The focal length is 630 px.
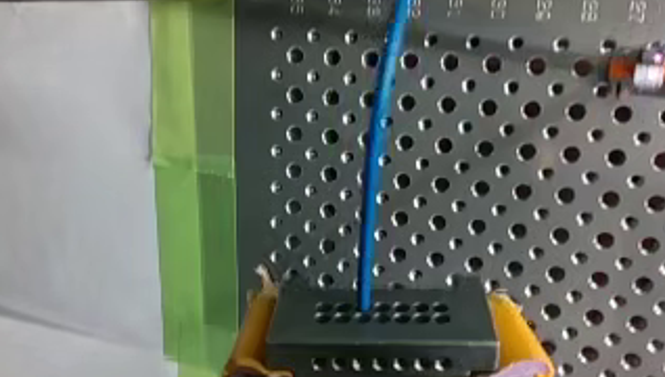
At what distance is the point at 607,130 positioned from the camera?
0.286 meters

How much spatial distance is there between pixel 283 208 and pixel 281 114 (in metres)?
0.051

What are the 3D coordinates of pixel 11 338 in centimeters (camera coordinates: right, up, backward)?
(-21.4, -10.0, -43.2)

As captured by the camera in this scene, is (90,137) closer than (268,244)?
No

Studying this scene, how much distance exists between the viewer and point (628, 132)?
11.15 inches

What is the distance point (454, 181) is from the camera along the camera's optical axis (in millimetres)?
313

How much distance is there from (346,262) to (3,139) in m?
0.227

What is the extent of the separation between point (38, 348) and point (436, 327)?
0.388 m

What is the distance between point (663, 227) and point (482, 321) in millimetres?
215

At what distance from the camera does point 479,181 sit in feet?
1.015

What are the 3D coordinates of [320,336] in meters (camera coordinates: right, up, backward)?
(-0.002, -0.026, -0.111)

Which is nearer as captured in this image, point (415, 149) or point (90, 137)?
point (415, 149)

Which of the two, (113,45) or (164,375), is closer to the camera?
(113,45)

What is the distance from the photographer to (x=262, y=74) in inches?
13.24

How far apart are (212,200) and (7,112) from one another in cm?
14.2

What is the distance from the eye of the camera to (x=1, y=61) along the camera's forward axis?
39.0 centimetres

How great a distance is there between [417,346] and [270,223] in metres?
0.248

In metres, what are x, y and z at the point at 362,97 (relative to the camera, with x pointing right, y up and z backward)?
(0.015, 0.046, -0.322)

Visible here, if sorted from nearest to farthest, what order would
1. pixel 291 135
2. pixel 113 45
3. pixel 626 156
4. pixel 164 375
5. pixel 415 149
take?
1. pixel 626 156
2. pixel 415 149
3. pixel 291 135
4. pixel 113 45
5. pixel 164 375

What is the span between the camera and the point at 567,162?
295mm

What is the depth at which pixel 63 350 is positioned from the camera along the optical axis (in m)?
0.419

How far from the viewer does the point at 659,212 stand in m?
0.284

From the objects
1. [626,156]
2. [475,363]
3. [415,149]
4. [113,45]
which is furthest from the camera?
[113,45]
